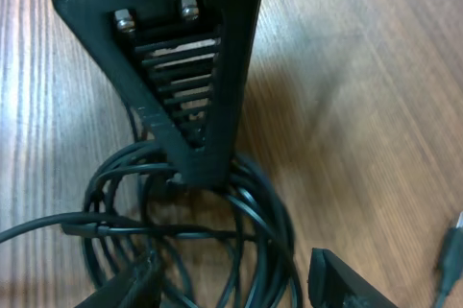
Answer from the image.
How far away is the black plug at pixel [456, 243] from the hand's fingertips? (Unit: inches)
6 in
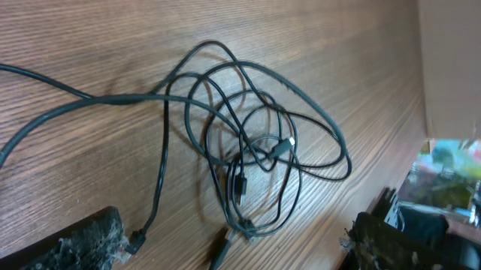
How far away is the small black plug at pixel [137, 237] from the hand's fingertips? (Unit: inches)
5 in
